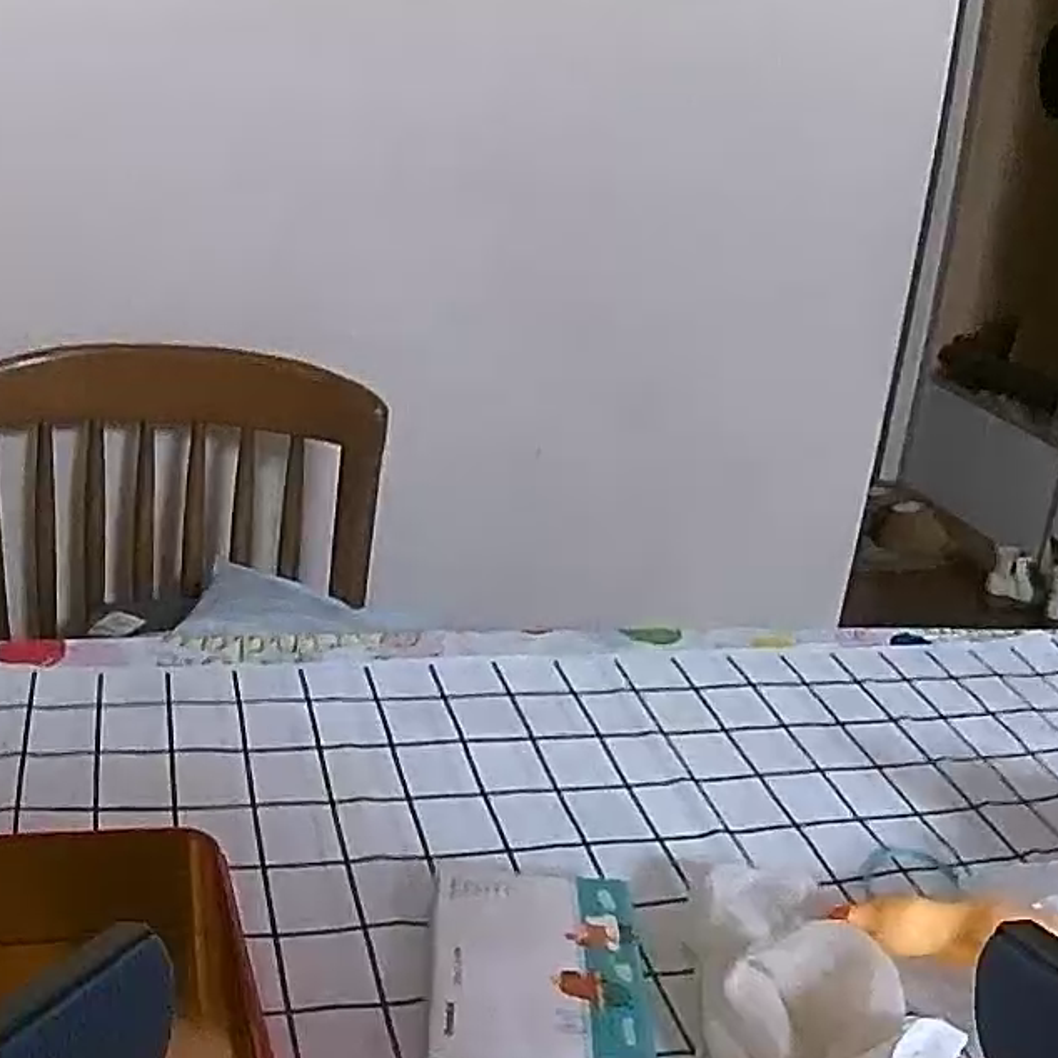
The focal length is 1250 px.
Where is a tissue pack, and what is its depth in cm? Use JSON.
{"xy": [538, 958], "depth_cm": 48.1}
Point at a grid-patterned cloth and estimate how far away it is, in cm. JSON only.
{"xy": [843, 771], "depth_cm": 68.5}
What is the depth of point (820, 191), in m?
1.444
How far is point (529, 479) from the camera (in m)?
1.478
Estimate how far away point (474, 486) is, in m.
1.453
